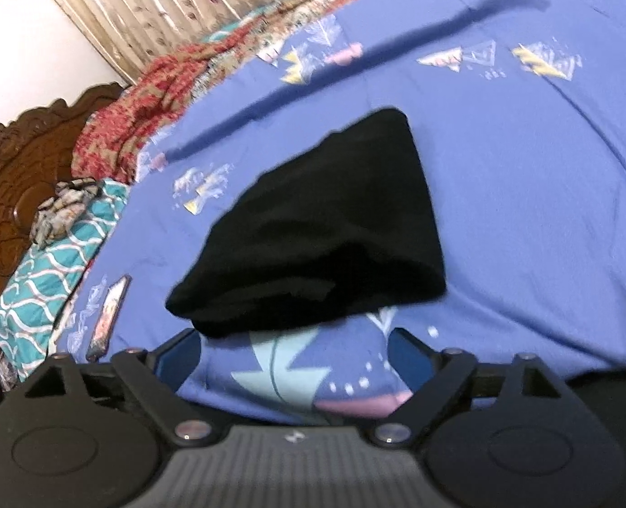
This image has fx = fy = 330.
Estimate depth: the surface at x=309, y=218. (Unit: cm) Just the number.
25.6
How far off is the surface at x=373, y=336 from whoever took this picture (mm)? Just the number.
240
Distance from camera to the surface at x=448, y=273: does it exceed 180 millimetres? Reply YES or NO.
YES
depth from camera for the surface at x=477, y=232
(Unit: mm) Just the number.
242
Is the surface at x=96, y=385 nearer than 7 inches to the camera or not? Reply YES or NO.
YES
